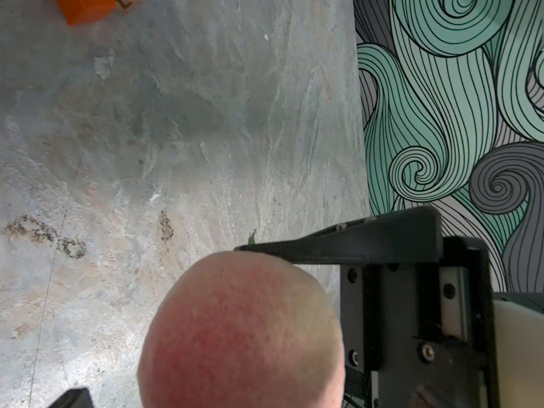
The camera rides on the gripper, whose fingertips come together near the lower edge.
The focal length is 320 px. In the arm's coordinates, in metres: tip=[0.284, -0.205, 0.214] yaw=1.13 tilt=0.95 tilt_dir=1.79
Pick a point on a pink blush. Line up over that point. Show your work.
Pink blush: at (242, 374)
Going straight down, the gripper lands at: (247, 401)
Gap right in the image ≈ -0.001 m
Gap up in the image ≈ 0.007 m
Image right, in the arm's axes = (cos(yaw), sin(yaw)) = (cos(1.13), sin(1.13)) = (0.427, 0.904)
Image up, in the arm's axes = (-sin(yaw), cos(yaw)) = (-0.904, 0.427)
Move = gap right * image right + gap up * image up = -0.001 * (0.427, 0.904) + 0.007 * (-0.904, 0.427) = (-0.007, 0.002) m
New position = tip + move = (0.284, -0.205) + (-0.007, 0.002) = (0.277, -0.203) m
Distance to move = sqrt((-0.007)^2 + 0.002^2) = 0.007 m
Lined up to begin with (within 0.02 m)? 0.007 < 0.02, so yes
